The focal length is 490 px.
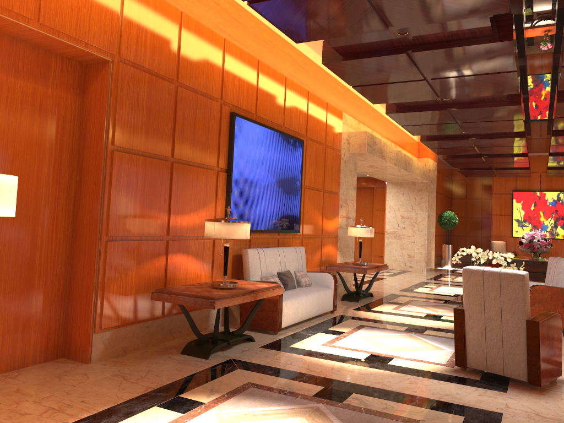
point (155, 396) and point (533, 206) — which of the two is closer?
point (155, 396)

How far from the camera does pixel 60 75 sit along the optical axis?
4251mm

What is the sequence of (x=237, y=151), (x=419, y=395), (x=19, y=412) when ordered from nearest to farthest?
1. (x=19, y=412)
2. (x=419, y=395)
3. (x=237, y=151)

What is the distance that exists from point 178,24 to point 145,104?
102 cm

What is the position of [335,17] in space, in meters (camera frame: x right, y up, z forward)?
(0.52, 1.69, 4.74)

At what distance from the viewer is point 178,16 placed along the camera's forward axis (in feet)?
16.6

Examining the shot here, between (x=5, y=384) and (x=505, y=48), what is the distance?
566 centimetres

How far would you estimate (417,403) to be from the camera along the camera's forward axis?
3.57 m

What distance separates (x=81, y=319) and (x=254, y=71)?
3727mm

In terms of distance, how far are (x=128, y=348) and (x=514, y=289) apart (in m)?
3.46

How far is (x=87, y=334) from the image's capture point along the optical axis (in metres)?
4.18

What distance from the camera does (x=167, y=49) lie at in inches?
193

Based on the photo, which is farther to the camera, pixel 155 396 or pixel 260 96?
pixel 260 96

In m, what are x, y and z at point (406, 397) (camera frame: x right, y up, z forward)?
(0.94, -1.55, 3.68)

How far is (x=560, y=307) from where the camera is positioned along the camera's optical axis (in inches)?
255

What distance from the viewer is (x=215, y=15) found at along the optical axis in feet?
18.6

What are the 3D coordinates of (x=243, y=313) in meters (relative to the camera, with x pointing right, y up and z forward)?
(-0.46, -1.42, 5.72)

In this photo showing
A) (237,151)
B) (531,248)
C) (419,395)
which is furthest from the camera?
(531,248)

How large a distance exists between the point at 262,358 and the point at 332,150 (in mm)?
4996

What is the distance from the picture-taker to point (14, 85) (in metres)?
3.87

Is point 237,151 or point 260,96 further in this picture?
point 260,96

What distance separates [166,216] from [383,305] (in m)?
4.50

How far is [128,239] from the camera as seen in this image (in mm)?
4499
